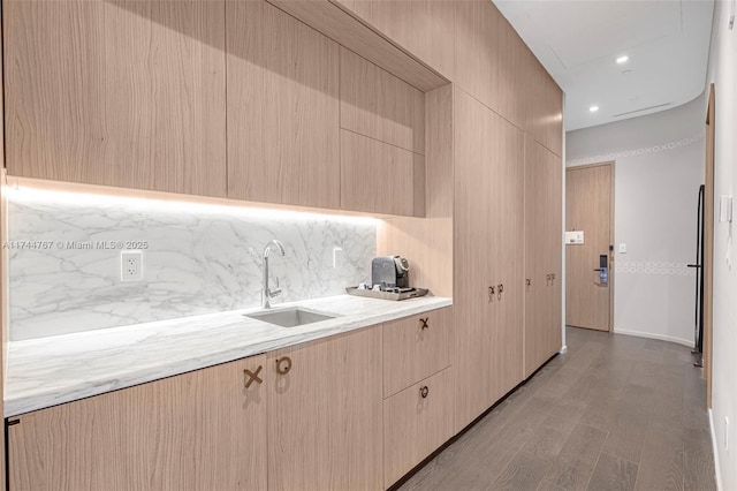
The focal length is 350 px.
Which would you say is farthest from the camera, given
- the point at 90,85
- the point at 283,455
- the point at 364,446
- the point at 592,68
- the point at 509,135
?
the point at 592,68

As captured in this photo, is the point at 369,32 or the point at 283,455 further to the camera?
the point at 369,32

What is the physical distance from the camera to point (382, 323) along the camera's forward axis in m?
1.67

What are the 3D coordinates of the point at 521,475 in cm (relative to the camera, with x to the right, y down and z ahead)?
(83, 125, 190)

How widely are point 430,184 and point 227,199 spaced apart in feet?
4.26

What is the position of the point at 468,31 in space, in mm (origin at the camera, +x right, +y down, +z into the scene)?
(668, -1433, 2350)

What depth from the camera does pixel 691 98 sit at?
4.23 meters

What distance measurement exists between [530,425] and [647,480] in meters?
0.66

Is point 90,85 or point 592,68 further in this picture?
point 592,68

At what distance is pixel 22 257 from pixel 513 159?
119 inches

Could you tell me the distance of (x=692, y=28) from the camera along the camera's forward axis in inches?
114

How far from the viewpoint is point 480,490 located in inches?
70.2

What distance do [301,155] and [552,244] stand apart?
10.1 ft

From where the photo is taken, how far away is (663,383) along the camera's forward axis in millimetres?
3152

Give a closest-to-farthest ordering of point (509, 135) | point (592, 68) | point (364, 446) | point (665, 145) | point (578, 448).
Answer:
1. point (364, 446)
2. point (578, 448)
3. point (509, 135)
4. point (592, 68)
5. point (665, 145)

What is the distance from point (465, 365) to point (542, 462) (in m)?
0.65

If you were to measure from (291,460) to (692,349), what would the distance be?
16.5ft

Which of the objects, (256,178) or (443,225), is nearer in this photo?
(256,178)

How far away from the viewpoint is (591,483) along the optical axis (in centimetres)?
184

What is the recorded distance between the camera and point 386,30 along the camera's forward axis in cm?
174

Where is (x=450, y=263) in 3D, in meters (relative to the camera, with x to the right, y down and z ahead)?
(0.51, 0.11, 2.18)

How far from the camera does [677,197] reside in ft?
14.5

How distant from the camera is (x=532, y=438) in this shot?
7.37 ft
